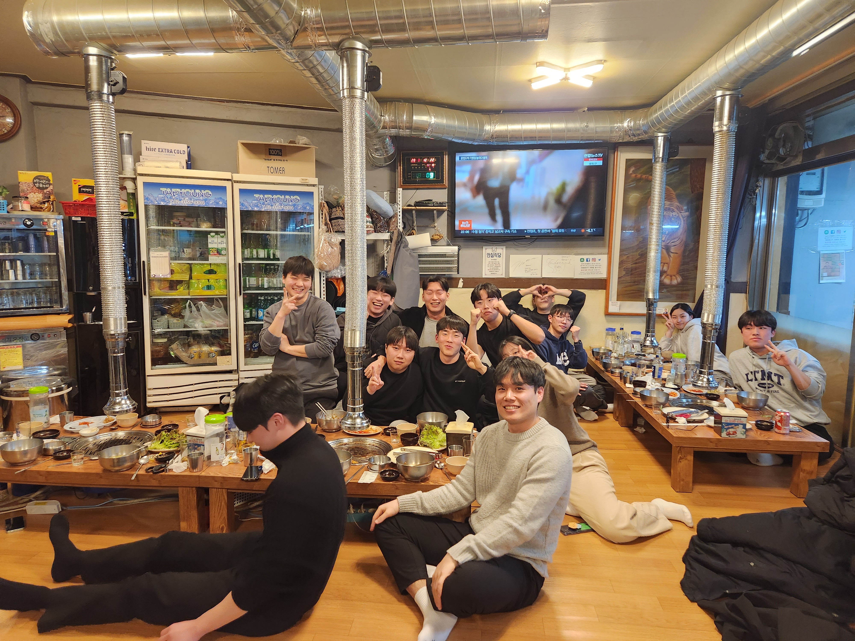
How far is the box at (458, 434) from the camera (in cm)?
269.2
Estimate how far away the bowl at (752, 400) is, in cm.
343.6
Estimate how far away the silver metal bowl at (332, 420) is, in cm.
299.0
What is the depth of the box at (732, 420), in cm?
301.2
